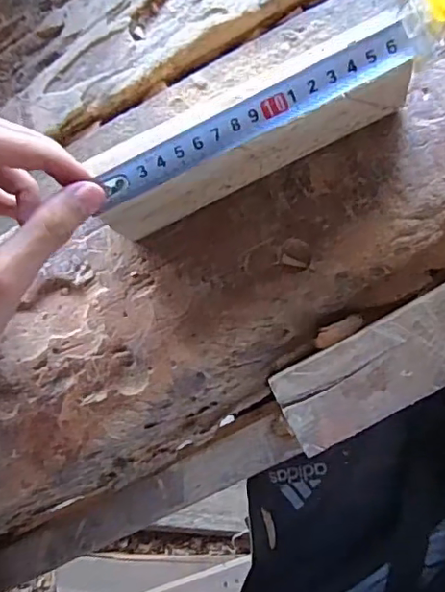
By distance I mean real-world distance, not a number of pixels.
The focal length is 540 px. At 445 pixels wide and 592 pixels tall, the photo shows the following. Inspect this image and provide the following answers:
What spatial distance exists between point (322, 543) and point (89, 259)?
11.37 inches

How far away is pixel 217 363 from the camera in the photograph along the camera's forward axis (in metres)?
0.32

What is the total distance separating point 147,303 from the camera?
329 mm

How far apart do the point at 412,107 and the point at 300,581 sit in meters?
0.35

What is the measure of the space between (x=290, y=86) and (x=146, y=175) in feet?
0.26

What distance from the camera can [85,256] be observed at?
0.34 metres

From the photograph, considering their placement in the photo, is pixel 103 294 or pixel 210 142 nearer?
pixel 210 142

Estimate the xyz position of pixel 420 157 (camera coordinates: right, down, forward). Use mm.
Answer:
(112, -77, 305)

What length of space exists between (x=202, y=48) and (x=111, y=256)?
0.448 feet

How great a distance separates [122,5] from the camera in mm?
341

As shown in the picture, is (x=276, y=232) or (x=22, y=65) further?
(x=22, y=65)

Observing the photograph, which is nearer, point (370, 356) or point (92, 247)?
point (370, 356)

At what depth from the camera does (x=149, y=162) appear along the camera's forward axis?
26.7 cm

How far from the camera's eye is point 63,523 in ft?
1.18

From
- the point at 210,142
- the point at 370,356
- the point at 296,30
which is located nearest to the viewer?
the point at 210,142

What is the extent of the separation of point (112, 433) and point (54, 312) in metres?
0.08

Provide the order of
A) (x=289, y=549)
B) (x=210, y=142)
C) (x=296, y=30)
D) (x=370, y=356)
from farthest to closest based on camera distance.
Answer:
(x=289, y=549) → (x=296, y=30) → (x=370, y=356) → (x=210, y=142)

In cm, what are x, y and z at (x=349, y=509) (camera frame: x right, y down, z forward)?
(10.4, 17.5, 43.1)

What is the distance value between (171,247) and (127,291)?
38mm

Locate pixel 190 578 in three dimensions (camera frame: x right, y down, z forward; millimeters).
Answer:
(-57, 527, 993)

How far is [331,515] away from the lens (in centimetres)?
43.4

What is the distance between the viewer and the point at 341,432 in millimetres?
302

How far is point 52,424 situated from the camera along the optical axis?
1.088 feet
